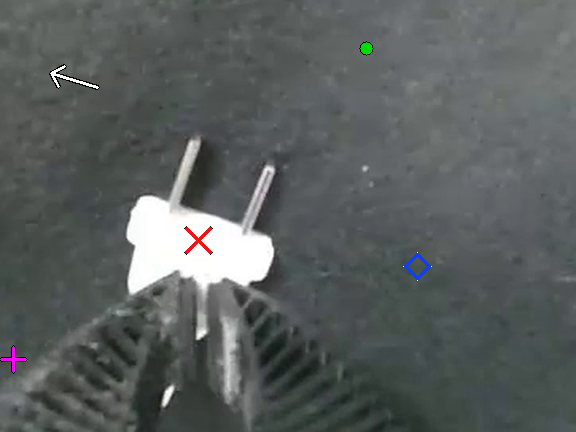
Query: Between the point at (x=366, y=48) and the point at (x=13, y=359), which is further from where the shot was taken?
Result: point at (x=13, y=359)
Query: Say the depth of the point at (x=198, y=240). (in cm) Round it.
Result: 12
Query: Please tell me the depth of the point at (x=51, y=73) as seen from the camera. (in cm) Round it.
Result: 11
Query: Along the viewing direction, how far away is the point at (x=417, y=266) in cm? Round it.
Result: 12
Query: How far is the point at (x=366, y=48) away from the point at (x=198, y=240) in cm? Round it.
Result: 4
